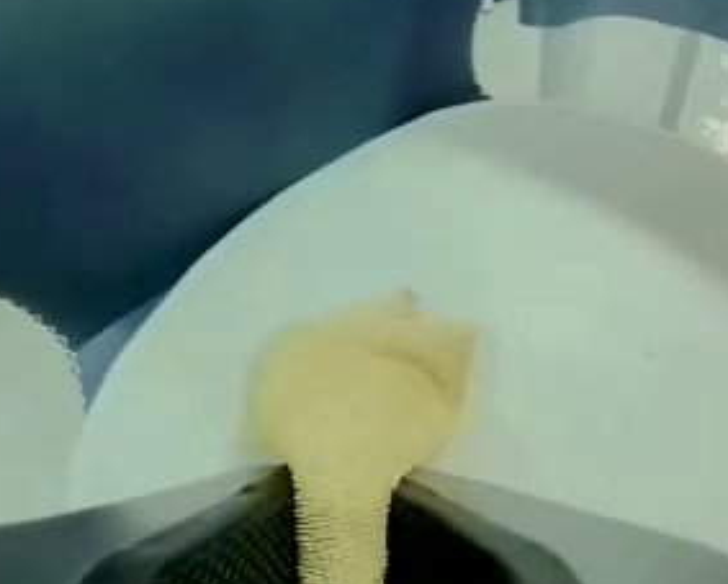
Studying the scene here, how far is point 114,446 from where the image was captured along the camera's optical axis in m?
0.157

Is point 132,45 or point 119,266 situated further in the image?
point 119,266

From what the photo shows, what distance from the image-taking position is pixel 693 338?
134mm

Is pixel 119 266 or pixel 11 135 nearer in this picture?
pixel 11 135

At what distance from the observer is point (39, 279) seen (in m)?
0.178

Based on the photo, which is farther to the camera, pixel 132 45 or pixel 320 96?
pixel 320 96

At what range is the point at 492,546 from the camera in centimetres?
6.1

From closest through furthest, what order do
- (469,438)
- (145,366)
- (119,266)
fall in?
(469,438) → (145,366) → (119,266)

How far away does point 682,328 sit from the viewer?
13.8 centimetres

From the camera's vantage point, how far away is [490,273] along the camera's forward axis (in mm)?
175

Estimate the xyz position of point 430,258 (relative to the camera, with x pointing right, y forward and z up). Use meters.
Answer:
(0.033, 0.188, 0.016)

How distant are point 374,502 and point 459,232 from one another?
139mm

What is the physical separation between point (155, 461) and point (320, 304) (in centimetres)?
10.4

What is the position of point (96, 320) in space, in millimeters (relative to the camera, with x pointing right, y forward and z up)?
(-168, 213, -20)

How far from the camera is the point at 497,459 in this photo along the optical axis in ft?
0.420

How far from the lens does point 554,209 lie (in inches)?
7.48

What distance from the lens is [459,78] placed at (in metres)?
0.281

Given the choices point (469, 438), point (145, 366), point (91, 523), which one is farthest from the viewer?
point (145, 366)

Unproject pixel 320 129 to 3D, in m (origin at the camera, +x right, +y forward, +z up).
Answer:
(-0.027, 0.236, 0.105)

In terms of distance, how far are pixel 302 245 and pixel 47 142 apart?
0.145 m

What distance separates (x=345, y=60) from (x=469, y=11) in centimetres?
11.6

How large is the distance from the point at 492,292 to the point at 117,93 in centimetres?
20.7

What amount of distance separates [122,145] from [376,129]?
0.167m
